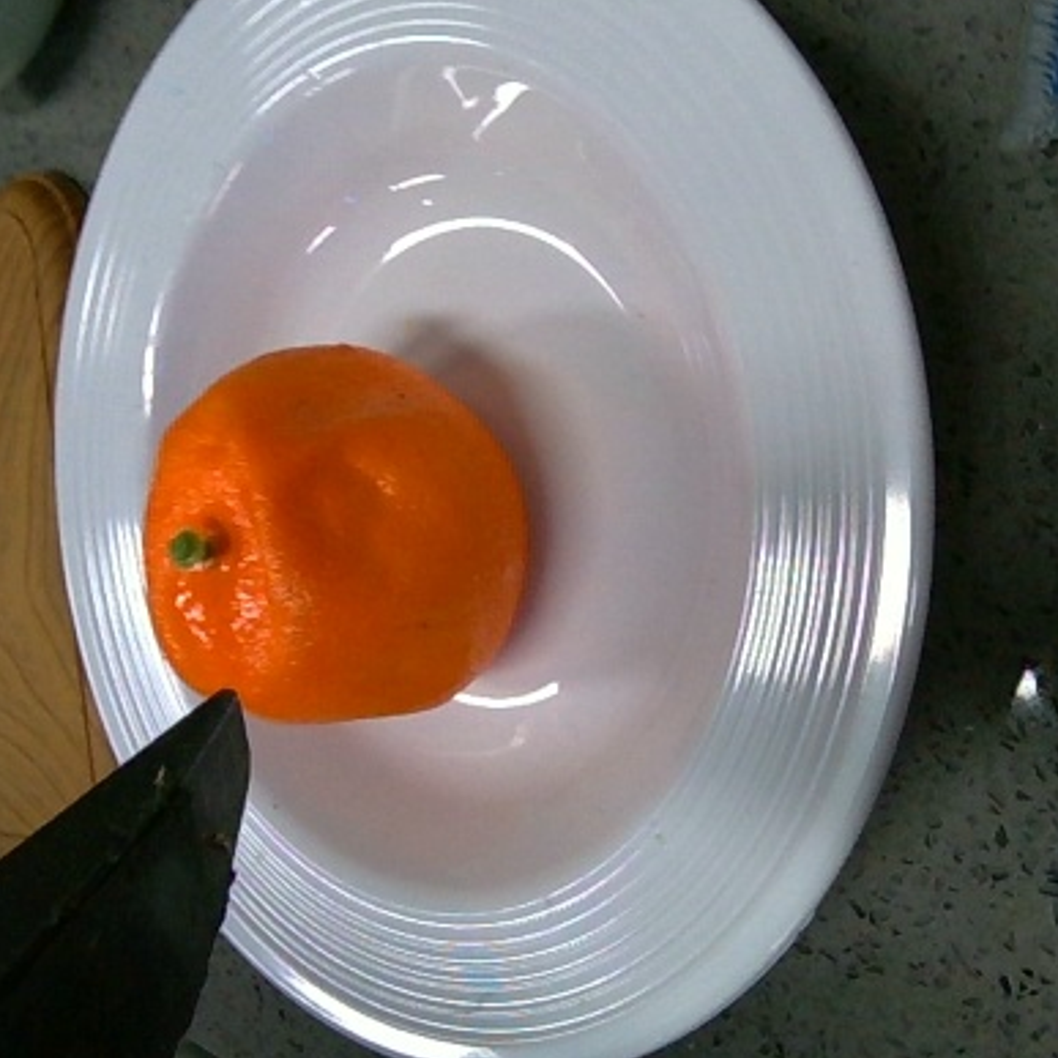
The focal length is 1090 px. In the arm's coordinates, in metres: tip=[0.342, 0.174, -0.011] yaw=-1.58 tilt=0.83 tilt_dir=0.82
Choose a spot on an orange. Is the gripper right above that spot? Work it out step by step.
Orange: at (334, 523)
Going straight down, the gripper lands at: (904, 649)
Gap right in the picture ≈ -0.088 m
Gap up in the picture ≈ 0.014 m
Picture right, in the arm's axes = (cos(yaw), sin(yaw)) = (cos(-1.58), sin(-1.58)) = (-0.009, -1.000)
Picture up, in the arm's axes = (-sin(yaw), cos(yaw)) = (1.000, -0.009)
Move = gap right × picture right + gap up × picture up = -0.088 × (-0.009, -1.000) + 0.014 × (1.000, -0.009) = (0.015, 0.088) m
Goal = tip + move = (0.342, 0.174) + (0.015, 0.088) = (0.357, 0.262) m
Length of the move = √(0.015² + 0.088²) = 0.089 m
Lined up (within 0.02 m)? 0.089 ≥ 0.02, so no
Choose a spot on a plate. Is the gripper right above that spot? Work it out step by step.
Plate: at (474, 127)
Going straight down, the gripper lands at: (904, 649)
Gap right in the picture ≈ -0.093 m
Gap up in the picture ≈ 0.090 m
Picture right, in the arm's axes = (cos(yaw), sin(yaw)) = (cos(-1.58), sin(-1.58)) = (-0.009, -1.000)
Picture up, in the arm's axes = (-sin(yaw), cos(yaw)) = (1.000, -0.009)
Move = gap right × picture right + gap up × picture up = -0.093 × (-0.009, -1.000) + 0.090 × (1.000, -0.009) = (0.091, 0.092) m
Goal = tip + move = (0.342, 0.174) + (0.091, 0.092) = (0.433, 0.266) m
Length of the move = √(0.091² + 0.092²) = 0.129 m
Lined up (within 0.02 m)? 0.129 ≥ 0.02, so no
